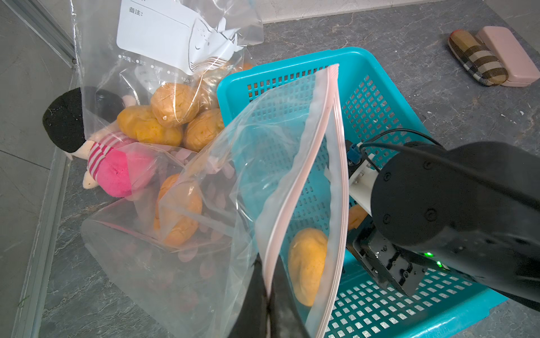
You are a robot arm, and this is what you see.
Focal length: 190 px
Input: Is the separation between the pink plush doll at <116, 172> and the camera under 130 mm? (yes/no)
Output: no
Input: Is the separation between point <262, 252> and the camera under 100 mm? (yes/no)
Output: yes
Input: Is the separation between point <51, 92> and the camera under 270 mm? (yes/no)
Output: no
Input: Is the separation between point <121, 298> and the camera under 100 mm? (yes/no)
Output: no
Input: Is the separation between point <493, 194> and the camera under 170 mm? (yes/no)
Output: yes
